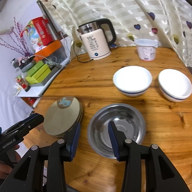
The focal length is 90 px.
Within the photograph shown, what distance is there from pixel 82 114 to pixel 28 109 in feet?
3.90

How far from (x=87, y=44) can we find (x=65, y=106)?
379mm

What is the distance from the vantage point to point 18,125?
15.8 centimetres

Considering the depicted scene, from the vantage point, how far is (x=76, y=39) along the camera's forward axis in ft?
2.00

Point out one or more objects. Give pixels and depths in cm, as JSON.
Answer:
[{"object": "white plastic tub", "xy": [146, 49], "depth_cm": 31.8}, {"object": "steel bowl", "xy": [129, 125], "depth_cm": 20.6}, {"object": "white electric kettle", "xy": [96, 42], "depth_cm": 44.8}]

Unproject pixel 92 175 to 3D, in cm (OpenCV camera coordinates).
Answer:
(-0.6, 18.4, 15.3)

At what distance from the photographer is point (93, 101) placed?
1.015 feet

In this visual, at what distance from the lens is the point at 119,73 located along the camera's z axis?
0.883ft

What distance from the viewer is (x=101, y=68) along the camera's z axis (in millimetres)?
439

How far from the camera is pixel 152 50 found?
31.2cm

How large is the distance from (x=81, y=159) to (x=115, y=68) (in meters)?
0.38

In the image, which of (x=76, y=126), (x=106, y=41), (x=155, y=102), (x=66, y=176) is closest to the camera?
(x=76, y=126)

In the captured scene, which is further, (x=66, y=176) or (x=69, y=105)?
(x=69, y=105)

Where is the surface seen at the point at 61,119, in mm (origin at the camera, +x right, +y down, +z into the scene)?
(-112, 77, 275)

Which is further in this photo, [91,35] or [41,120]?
[91,35]

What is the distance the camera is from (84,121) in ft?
0.88

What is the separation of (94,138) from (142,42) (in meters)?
0.43

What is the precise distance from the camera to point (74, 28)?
0.53 m
